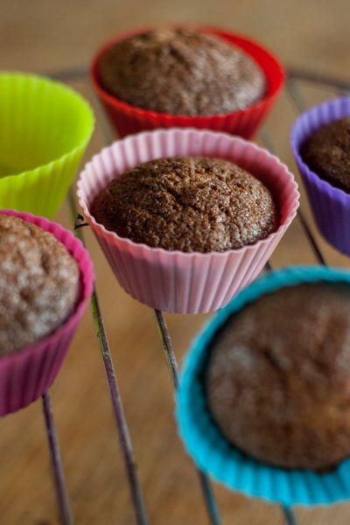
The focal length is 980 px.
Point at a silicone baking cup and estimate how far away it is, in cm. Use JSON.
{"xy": [178, 266], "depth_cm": 29.5}
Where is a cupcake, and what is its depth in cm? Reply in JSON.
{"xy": [186, 215], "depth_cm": 30.2}
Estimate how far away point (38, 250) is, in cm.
28.3
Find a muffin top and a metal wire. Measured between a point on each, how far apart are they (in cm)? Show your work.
Muffin top: pixel (187, 205), depth ≈ 30.5 cm
Metal wire: pixel (56, 463), depth ≈ 27.5 cm
Gap in the image plane ≈ 8.3 cm
Depth gap = 30.5 - 27.5 = 3.0 cm
Total distance = √(gap in the image plane² + depth gap²) = √(8.3² + 3.0²) = 8.8 cm
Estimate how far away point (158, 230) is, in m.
0.300
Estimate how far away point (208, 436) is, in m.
0.263
